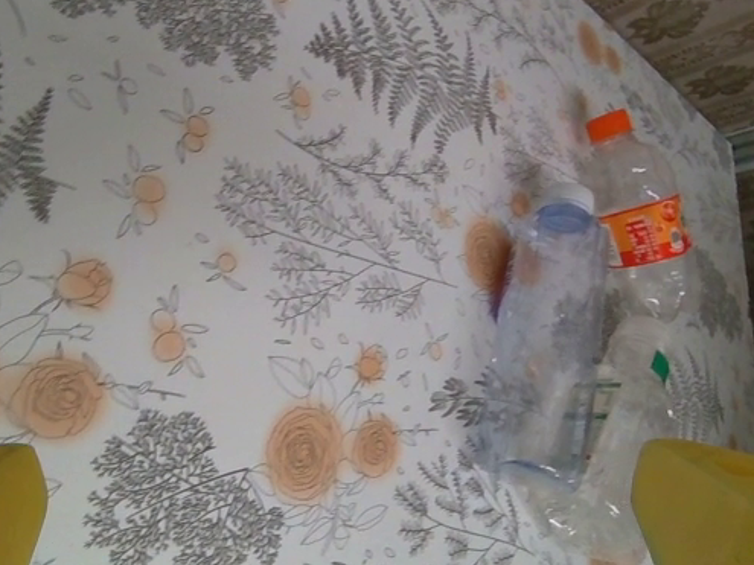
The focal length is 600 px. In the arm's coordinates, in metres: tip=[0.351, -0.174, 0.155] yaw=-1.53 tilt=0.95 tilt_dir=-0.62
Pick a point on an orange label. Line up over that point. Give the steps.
Orange label: at (648, 235)
Spot straight below the gripper: (65, 439)
Error right in the image ≈ 0.367 m
Error up in the image ≈ 0.121 m
Image right, in the arm's axes = (cos(yaw), sin(yaw)) = (cos(-1.53), sin(-1.53)) = (0.041, -0.999)
Image up, in the arm's axes = (-sin(yaw), cos(yaw)) = (0.999, 0.041)
Move = error right · image right + error up · image up = 0.367 · (0.041, -0.999) + 0.121 · (0.999, 0.041) = (0.136, -0.362) m
New position = tip + move = (0.351, -0.174) + (0.136, -0.362) = (0.487, -0.536) m
Length of the move = √(0.136² + (-0.362)²) = 0.387 m
Already lined up (within 0.02 m)? 0.387 ≥ 0.02, so no
